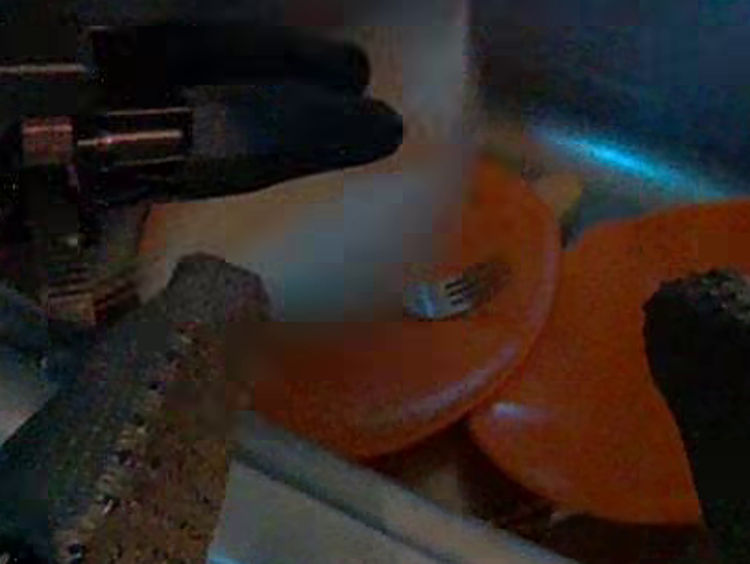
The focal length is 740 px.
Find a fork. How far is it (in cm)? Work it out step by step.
Pixel: (453, 296)
Opposite edges: (404, 309), (508, 276)
Size in pixels = √((508 − 404)² + (309 − 276)²) = 109 px
Physical size ≈ 5.8 cm
Depth = focal length × physical size / size in pixels = 740 × 5.8 / 109 = 39.4 cm
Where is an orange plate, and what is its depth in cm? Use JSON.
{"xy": [577, 426], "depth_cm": 32.1}
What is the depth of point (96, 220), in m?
0.150
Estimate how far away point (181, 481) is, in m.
0.072
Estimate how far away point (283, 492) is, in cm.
13.7
